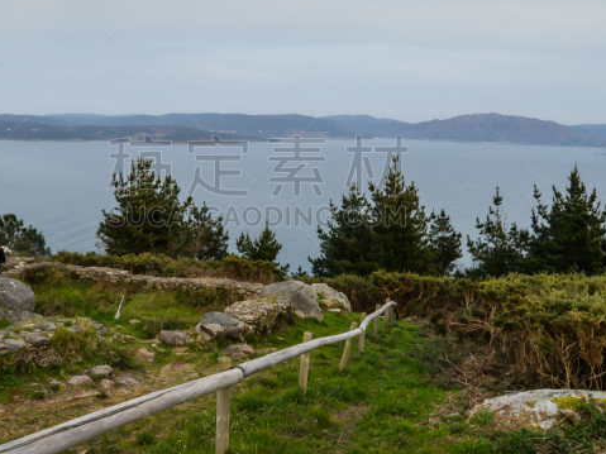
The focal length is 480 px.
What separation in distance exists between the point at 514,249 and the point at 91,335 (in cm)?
2810

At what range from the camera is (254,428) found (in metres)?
4.83

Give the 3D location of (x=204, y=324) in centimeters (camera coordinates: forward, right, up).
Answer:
(894, -188, -181)

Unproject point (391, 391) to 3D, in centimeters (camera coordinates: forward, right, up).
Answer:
(675, 115, -218)

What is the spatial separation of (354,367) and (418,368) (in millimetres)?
1005

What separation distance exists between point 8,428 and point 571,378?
6.30 m

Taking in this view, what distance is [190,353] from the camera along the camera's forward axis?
812 cm

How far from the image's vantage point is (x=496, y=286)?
935cm

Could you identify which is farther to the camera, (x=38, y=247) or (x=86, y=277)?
(x=38, y=247)

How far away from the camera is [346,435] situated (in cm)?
515

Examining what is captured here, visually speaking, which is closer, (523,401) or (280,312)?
(523,401)

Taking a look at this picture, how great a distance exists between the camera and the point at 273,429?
491cm

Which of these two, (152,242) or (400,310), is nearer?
(400,310)

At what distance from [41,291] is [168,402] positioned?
10.3 metres

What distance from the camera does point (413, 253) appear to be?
25861 millimetres

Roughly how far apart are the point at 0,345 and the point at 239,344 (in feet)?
12.7

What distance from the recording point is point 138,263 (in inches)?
595

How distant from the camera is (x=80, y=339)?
22.6 feet

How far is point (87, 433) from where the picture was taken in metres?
2.94

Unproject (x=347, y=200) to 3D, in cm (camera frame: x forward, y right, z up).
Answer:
(3257, 287, 185)

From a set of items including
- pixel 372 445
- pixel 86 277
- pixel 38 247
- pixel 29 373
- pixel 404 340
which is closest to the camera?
pixel 372 445

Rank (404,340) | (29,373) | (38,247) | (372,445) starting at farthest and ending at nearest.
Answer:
(38,247), (404,340), (29,373), (372,445)

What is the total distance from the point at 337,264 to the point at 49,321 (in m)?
23.0
